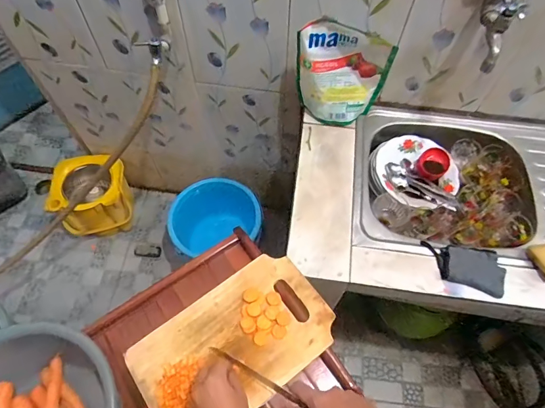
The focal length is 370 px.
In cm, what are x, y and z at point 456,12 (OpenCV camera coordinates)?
(36.1, -37.6, 73.4)

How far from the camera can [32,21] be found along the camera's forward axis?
0.919m

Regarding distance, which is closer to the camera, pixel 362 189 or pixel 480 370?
pixel 362 189

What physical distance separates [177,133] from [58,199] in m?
0.517

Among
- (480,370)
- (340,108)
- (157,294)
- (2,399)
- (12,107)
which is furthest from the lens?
(12,107)

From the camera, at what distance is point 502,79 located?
0.858m

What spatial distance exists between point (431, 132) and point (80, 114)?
3.592 ft

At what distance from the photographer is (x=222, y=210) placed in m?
1.270

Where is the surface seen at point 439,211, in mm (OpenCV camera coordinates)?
(394, 17, 884)

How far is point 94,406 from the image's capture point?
2.273ft

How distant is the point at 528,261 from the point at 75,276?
4.746 ft

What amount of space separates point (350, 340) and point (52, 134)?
164.8 cm

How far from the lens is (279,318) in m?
0.583

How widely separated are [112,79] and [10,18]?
0.857ft

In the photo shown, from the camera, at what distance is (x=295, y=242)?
78.2cm

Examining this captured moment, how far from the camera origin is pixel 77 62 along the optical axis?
3.334 ft

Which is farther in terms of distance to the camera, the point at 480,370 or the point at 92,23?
the point at 480,370

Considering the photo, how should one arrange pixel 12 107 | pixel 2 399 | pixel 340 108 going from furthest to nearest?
pixel 12 107 → pixel 340 108 → pixel 2 399

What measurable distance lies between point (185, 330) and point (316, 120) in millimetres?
588

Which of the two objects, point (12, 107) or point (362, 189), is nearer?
point (362, 189)

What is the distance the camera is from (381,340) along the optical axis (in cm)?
133.2

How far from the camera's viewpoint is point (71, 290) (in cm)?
140.8

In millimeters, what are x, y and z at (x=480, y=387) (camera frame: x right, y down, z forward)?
(715, 634, 1288)
